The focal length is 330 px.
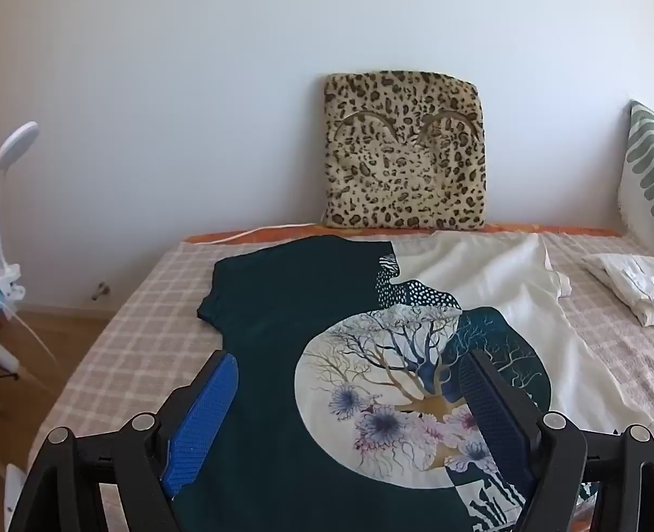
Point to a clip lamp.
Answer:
(17, 145)

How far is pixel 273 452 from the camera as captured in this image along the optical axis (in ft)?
0.859

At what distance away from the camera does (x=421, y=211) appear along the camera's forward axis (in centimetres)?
69.3

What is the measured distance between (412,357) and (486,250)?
33.7 centimetres

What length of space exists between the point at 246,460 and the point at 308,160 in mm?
665

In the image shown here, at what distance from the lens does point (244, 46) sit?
25.70 inches

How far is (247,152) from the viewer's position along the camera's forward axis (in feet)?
2.514

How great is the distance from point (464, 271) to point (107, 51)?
3.592 feet

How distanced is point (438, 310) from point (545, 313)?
0.161 meters

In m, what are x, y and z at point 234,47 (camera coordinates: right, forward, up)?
(-0.234, 0.654, 0.530)

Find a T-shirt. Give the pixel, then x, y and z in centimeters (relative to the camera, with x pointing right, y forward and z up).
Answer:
(269, 337), at (-7.3, 40.5, -9.0)

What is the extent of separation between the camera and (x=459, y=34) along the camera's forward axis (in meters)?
0.594

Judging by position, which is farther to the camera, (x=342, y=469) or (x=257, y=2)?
(x=257, y=2)

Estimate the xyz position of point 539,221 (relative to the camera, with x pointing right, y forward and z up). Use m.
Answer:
(0.585, 0.769, 0.123)

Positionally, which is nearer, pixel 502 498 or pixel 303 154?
pixel 502 498

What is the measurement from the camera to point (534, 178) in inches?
28.49

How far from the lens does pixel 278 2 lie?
598mm

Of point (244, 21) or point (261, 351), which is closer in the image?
point (261, 351)

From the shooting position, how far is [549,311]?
0.395m

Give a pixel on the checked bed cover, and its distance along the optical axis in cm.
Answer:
(129, 337), 42.2 cm
